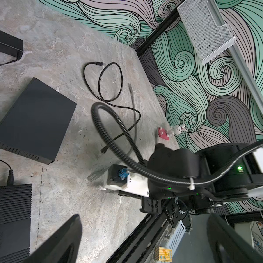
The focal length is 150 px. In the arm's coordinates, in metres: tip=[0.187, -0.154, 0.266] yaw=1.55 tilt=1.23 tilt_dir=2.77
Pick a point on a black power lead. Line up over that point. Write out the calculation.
Black power lead: at (10, 177)
Where the gripper would land: (30, 239)
Offset right in the image ≈ -0.063 m
Offset up in the image ≈ 0.078 m
Image right, in the arm's axes = (cos(yaw), sin(yaw)) = (cos(1.55), sin(1.55)) = (0.021, 1.000)
Image up, in the arm's axes = (-sin(yaw), cos(yaw)) = (-1.000, 0.021)
Move = offset right × image right + offset up × image up = -0.063 × (0.021, 1.000) + 0.078 × (-1.000, 0.021) = (-0.079, -0.061) m
Target = tip + move = (0.187, -0.154) + (-0.079, -0.061) = (0.108, -0.215) m
Length of the move = √((-0.079)² + (-0.061)²) = 0.100 m
Lined up before the move (within 0.02 m)? 0.100 ≥ 0.02, so no
